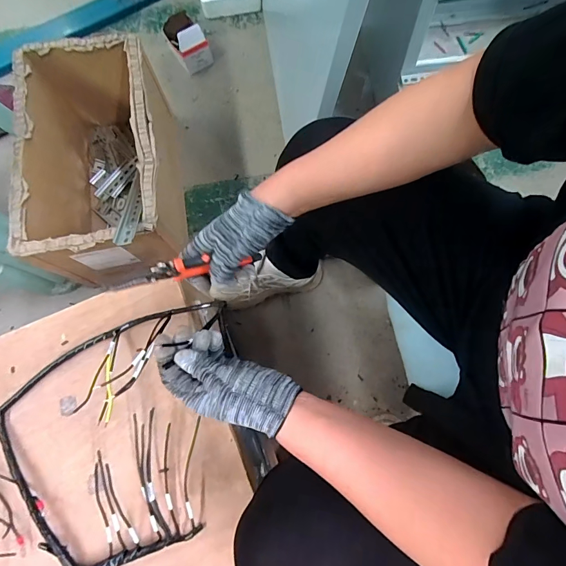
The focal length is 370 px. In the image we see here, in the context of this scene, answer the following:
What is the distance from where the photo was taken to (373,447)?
0.333m

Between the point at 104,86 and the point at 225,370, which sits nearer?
the point at 225,370

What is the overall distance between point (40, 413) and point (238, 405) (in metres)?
0.336

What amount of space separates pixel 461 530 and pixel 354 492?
8.6 cm

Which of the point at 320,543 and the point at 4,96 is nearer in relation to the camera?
the point at 320,543

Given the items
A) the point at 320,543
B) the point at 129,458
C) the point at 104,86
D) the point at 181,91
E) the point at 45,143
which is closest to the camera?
the point at 320,543

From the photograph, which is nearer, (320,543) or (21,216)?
(320,543)

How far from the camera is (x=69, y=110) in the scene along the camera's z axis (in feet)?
2.764

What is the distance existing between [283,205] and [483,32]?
1.107 meters

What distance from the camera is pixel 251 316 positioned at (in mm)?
839

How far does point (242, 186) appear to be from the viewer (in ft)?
3.037

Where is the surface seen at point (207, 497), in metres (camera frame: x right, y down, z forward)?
(-0.095, 0.272, 0.482)

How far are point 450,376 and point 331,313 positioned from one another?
1.158 feet

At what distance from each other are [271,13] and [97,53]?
0.548 metres

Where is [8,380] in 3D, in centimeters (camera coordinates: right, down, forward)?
(-38.3, 13.5, 53.3)

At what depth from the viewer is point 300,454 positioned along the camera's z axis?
34.8 cm

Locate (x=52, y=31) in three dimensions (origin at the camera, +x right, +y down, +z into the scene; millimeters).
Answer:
(-641, -703, 1018)

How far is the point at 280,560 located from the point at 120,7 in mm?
1321

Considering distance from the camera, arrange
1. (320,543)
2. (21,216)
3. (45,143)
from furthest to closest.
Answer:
(45,143) → (21,216) → (320,543)

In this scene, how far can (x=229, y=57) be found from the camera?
3.268 feet

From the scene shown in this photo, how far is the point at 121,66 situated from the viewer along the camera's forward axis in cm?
78.0

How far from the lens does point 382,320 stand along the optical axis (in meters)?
0.803

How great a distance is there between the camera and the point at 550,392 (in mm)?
219
